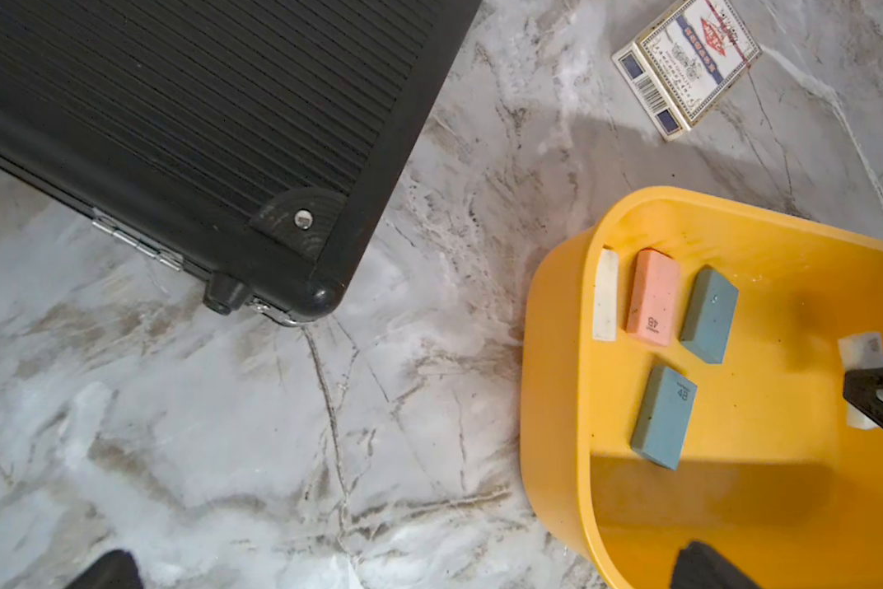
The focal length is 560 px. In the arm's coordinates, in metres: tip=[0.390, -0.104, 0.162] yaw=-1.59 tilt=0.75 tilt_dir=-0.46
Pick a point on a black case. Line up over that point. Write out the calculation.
Black case: pixel (55, 2)
Going straight down, the gripper lands at: (276, 459)
Offset right in the picture ≈ -0.083 m
Offset up in the picture ≈ 0.138 m
Picture right, in the arm's axes = (cos(yaw), sin(yaw)) = (cos(-1.59), sin(-1.59)) = (-0.019, -1.000)
Picture up, in the arm's axes = (-sin(yaw), cos(yaw)) = (1.000, -0.019)
Move = offset right * picture right + offset up * picture up = -0.083 * (-0.019, -1.000) + 0.138 * (1.000, -0.019) = (0.140, 0.080) m
New position = tip + move = (0.390, -0.104) + (0.140, 0.080) = (0.530, -0.024) m
Length of the move = sqrt(0.140^2 + 0.080^2) = 0.161 m
Lined up before moving (within 0.02 m)? 0.161 >= 0.02, so no
